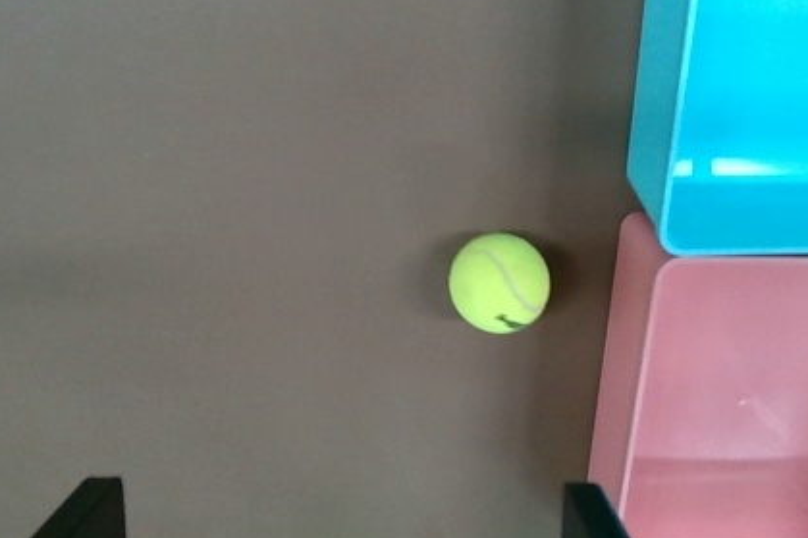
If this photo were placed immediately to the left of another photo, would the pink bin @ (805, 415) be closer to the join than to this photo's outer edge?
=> yes
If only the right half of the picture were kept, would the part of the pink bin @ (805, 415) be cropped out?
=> no
